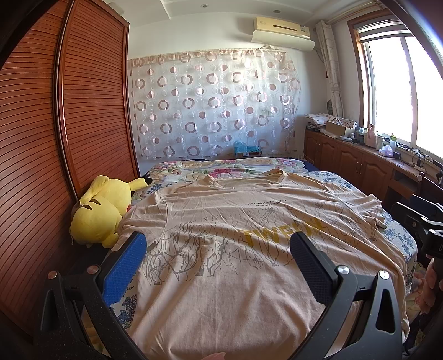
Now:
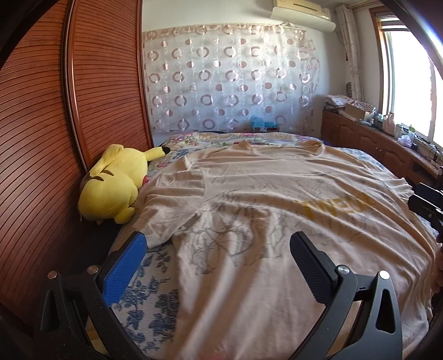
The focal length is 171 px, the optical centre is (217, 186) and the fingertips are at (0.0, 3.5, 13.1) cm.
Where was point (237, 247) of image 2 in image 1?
[182, 267]
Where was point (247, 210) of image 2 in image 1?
[196, 239]
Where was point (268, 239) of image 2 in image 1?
[205, 262]
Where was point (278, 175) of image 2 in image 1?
[231, 207]
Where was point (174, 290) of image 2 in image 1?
[135, 294]
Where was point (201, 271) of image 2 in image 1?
[154, 282]
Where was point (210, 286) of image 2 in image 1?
[158, 293]
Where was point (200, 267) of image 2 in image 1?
[153, 280]
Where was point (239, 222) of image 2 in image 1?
[187, 248]
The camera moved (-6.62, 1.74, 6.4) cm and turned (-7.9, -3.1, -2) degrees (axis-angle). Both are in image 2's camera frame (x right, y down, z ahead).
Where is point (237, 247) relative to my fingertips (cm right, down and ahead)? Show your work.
Same point in image 1: (182, 267)
Lens distortion: too large to triangulate
Depth ≈ 18.1 cm
Right of the camera ≈ 2.3 cm
Down from the camera ≈ 6.8 cm
Offset = (right, down, depth) - fingertips = (2.3, 6.8, 18.1) - (0.0, 3.5, 13.1) = (2.3, 3.3, 5.0) cm
If I closed now, would that point be between the fingertips? no
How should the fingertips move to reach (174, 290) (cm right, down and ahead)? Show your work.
Same point in image 1: (135, 294)
Lens distortion: too large to triangulate
Depth ≈ 14.8 cm
Right of the camera ≈ -4.4 cm
Down from the camera ≈ 10.6 cm
Offset = (right, down, depth) - fingertips = (-4.4, 10.6, 14.8) - (0.0, 3.5, 13.1) = (-4.4, 7.1, 1.7) cm
If I closed now, would that point be between the fingertips? no
